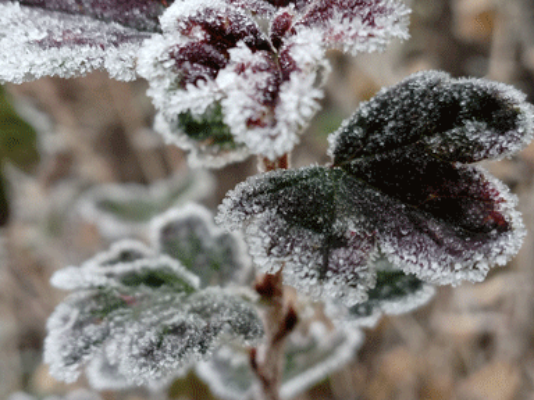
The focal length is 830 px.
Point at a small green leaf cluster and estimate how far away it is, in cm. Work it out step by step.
Location: (153, 306)
Edge pixels: (45, 359), (245, 259)
Size in pixels = √((245 - 45)² + (359 - 259)²) = 224 px
Actual size ≈ 2.9 cm
Distance from the camera = focal length · actual size / size in pixels = 830 · 2.9 / 224 = 10.7 cm
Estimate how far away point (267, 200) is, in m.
0.095
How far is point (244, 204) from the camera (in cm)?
9.4
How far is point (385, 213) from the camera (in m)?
0.099
